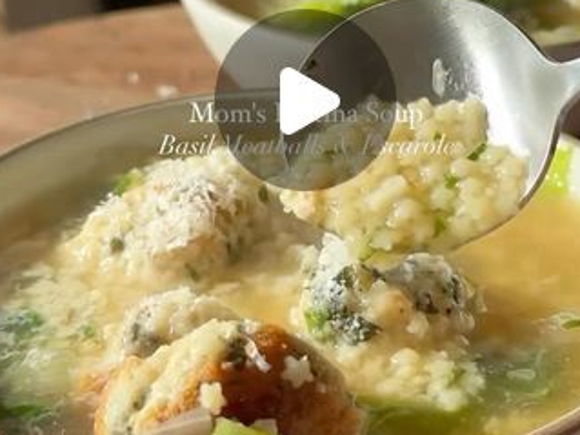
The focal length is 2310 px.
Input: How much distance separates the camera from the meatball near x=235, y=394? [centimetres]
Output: 42.8 cm.
